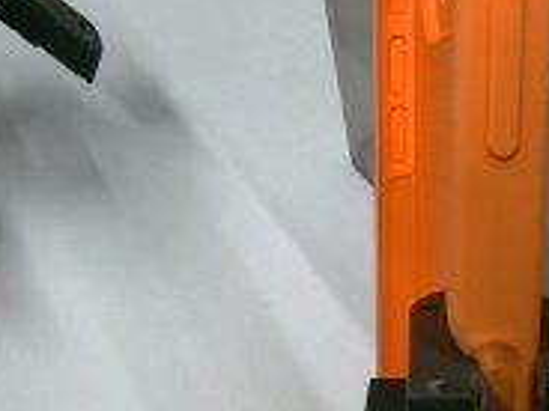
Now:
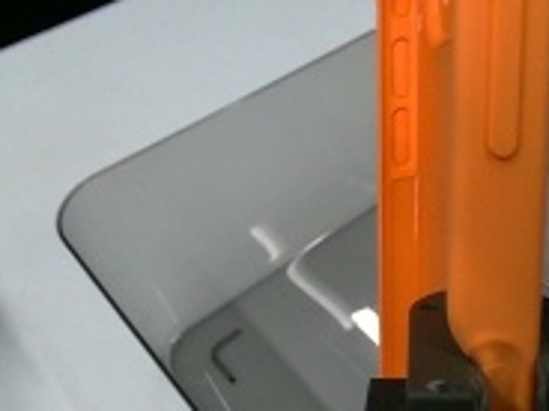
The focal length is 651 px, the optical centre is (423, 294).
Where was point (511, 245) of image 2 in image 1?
moved
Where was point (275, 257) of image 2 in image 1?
hidden
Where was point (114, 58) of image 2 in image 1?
out of view
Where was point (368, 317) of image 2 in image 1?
out of view
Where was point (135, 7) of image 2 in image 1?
out of view
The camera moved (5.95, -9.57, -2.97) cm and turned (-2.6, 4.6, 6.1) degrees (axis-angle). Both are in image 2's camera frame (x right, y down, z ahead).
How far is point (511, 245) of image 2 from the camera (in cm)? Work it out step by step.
Same point in image 1: it moved, so can't triangulate
Depth by eye ≈ 7.5 cm
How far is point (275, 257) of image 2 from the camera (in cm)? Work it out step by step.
Same point in image 1: hidden, so can't triangulate
Depth by eye ≈ 33.3 cm
